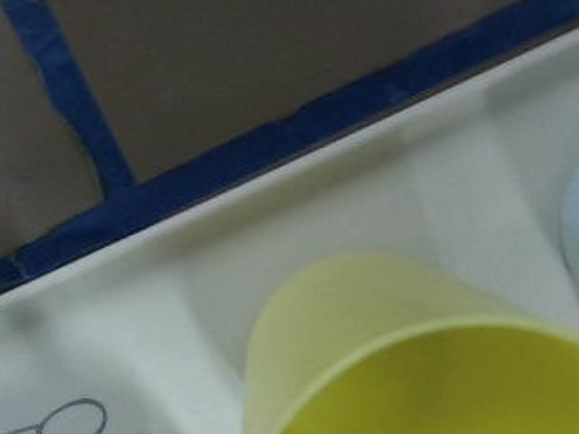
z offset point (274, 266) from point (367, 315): 6 cm
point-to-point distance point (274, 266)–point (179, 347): 3 cm
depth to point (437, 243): 22 cm
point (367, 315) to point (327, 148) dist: 6 cm
